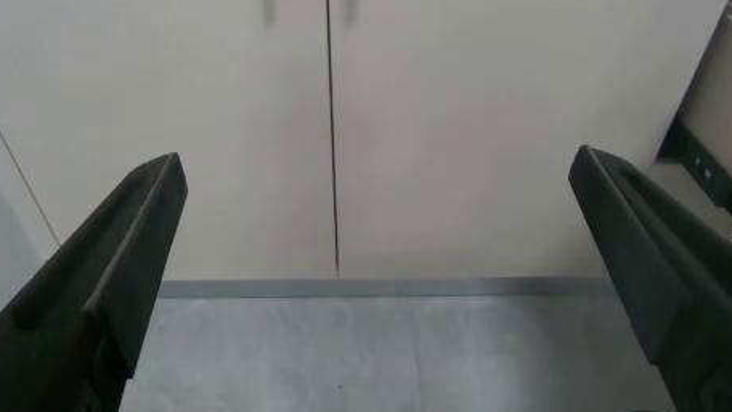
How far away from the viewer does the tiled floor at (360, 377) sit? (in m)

Looks like 0.798 meters.

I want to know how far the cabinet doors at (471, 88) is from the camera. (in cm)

Around 59.7 centimeters.

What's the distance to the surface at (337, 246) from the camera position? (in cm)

Looks like 76.2 centimeters.

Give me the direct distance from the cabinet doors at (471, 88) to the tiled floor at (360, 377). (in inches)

My estimate is 18.2 inches.

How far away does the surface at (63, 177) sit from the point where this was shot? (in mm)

I'd say 650 millimeters.

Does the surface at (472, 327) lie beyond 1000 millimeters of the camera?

nope

